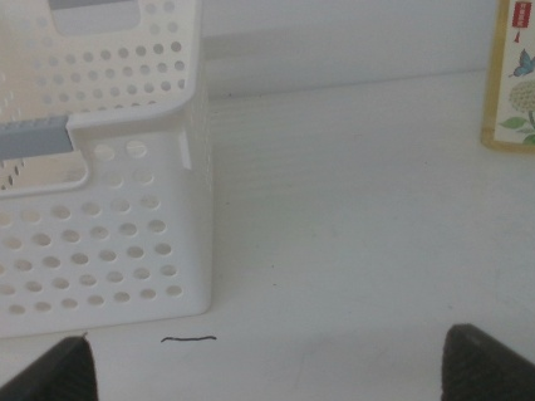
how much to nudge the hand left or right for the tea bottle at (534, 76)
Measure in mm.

right 198

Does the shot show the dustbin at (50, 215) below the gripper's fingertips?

no

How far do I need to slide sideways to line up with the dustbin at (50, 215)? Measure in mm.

left 101

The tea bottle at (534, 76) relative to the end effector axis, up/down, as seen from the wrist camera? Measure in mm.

up 27

